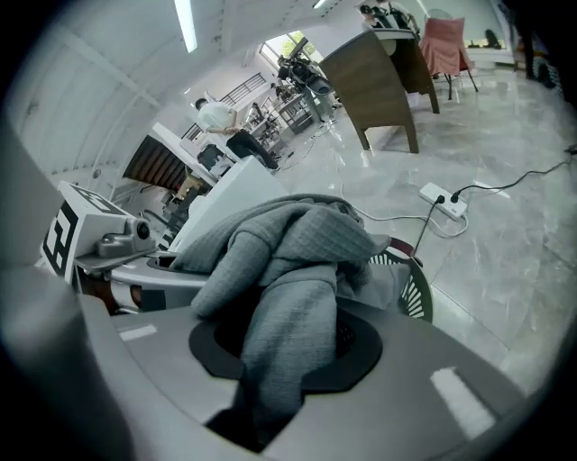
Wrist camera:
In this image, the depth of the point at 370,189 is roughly 72 cm.
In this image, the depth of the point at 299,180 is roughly 136 cm.
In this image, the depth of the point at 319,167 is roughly 127 cm.
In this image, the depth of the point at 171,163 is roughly 309 cm.
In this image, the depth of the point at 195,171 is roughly 275 cm.
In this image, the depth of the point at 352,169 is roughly 93 cm.
